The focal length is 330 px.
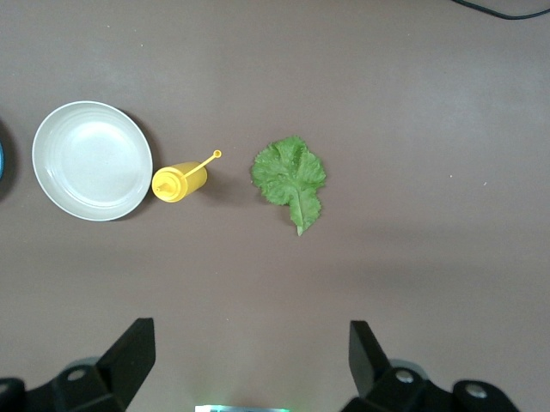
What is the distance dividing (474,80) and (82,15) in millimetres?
648

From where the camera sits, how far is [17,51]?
53.5 cm

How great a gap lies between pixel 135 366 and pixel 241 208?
0.467 metres

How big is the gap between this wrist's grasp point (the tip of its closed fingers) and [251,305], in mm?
484

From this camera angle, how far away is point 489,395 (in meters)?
0.093

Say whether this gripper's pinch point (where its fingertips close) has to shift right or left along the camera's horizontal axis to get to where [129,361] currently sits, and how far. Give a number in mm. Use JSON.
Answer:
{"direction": "left", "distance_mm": 45}

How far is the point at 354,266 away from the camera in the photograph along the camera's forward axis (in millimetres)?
616

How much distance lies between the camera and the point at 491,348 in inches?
25.76

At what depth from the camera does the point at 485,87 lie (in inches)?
21.83

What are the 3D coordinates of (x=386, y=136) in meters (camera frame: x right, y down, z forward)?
(0.187, -0.123, 0.569)

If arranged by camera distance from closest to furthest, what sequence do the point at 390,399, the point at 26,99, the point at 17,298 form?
the point at 390,399 → the point at 26,99 → the point at 17,298

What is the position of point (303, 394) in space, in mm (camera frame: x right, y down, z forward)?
(54, 380, 671)

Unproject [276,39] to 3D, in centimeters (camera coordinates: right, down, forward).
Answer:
(-0.2, -27.3, 53.5)

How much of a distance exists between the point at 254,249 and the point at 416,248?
29.7cm

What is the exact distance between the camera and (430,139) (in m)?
0.571

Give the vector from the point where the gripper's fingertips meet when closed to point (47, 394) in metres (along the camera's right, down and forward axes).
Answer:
(-0.059, -0.003, -0.064)

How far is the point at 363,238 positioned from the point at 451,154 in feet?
0.692

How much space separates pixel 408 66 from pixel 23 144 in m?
0.664

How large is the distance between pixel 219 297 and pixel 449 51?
1.924ft

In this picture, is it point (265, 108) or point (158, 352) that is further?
point (158, 352)

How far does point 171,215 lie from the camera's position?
0.593m

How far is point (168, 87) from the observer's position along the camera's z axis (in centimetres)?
54.9

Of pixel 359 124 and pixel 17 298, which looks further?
pixel 17 298

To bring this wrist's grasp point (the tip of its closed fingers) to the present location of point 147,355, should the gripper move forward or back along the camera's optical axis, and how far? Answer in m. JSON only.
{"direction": "back", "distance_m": 0.021}

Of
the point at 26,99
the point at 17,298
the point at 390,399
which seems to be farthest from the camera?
the point at 17,298

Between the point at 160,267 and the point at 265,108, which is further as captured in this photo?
the point at 160,267

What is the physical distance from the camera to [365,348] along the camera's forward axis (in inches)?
4.86
